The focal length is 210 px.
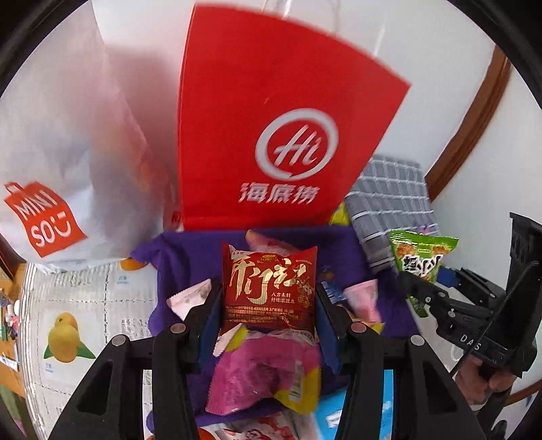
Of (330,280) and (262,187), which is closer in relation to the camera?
(262,187)

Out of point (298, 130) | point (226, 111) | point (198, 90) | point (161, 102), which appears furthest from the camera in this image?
point (161, 102)

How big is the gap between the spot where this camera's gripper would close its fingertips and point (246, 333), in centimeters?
8.6

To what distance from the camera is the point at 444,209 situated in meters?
0.50

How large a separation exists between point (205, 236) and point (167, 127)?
0.16 m

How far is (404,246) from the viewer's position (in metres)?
0.16

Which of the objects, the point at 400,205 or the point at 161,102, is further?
the point at 400,205

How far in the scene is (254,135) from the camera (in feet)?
0.55

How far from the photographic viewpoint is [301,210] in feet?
0.91

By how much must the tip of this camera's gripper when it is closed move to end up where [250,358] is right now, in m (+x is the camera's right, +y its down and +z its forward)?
(-0.013, 0.068, 0.021)

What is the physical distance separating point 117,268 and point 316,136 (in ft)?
0.92

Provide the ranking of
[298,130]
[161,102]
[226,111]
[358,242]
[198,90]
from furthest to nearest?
[358,242], [161,102], [298,130], [226,111], [198,90]

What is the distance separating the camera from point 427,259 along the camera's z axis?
0.488 ft

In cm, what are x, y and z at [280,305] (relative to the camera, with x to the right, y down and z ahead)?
(0.7, 3.5, 10.1)

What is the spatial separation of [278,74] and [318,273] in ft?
0.79

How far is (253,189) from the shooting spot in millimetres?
227

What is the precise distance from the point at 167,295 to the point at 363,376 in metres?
0.20

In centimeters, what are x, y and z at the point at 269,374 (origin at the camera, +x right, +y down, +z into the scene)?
(0.2, 11.1, 13.9)

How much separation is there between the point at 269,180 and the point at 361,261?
0.662 feet

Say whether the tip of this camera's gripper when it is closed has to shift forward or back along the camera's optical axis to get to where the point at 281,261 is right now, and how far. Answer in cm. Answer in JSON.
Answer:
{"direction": "back", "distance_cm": 2.0}

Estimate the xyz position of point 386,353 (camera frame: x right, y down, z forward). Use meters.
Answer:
(0.046, 0.046, 0.061)

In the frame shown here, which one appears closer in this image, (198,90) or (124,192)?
(198,90)

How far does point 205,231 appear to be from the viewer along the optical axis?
0.817ft

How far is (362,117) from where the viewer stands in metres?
0.17

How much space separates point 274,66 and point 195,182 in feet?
0.44

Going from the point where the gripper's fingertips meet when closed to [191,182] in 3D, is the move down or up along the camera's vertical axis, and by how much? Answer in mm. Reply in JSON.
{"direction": "up", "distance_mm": 88}

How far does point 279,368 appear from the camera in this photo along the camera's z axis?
0.14 meters
